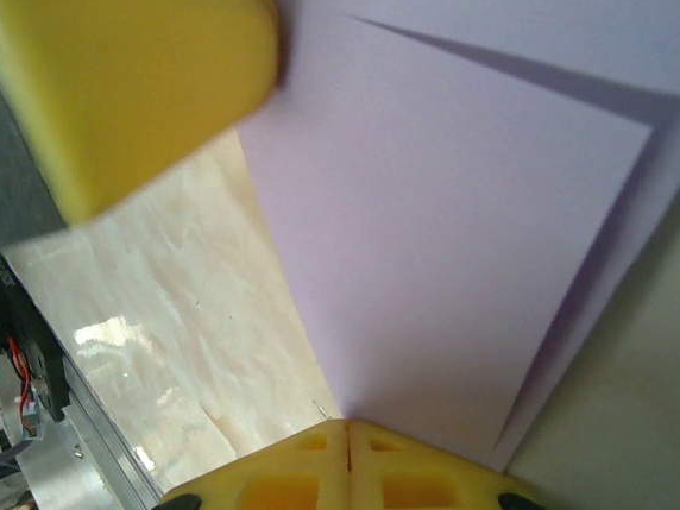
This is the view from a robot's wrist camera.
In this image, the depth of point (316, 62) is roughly 74 mm.
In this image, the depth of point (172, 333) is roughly 146 mm.
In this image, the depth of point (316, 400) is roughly 99 mm.
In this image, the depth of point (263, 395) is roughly 115 mm.
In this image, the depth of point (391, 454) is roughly 74 mm.
